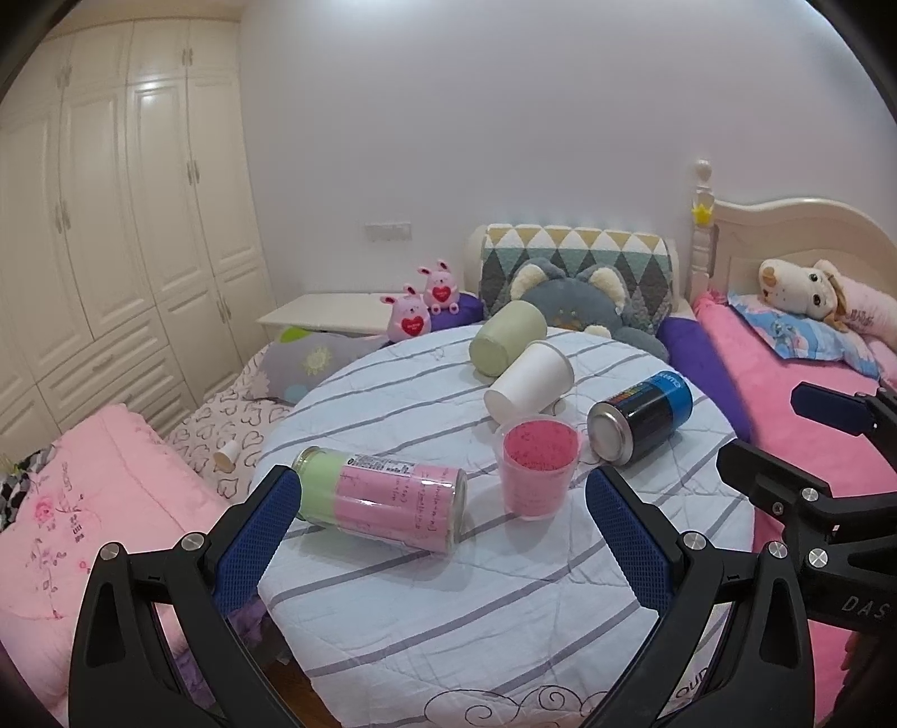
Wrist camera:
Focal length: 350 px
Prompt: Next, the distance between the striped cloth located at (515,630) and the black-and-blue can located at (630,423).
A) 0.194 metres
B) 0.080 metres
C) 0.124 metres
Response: A)

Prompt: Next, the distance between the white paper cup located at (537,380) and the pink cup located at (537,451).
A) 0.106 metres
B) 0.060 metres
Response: A)

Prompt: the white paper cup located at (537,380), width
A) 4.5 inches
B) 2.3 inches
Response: B)

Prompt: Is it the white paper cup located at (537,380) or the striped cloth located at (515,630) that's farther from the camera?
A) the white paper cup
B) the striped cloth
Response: A)

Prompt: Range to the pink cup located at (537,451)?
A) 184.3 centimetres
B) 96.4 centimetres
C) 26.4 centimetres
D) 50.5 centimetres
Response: C)

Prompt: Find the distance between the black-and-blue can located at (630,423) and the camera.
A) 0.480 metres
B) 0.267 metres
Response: B)

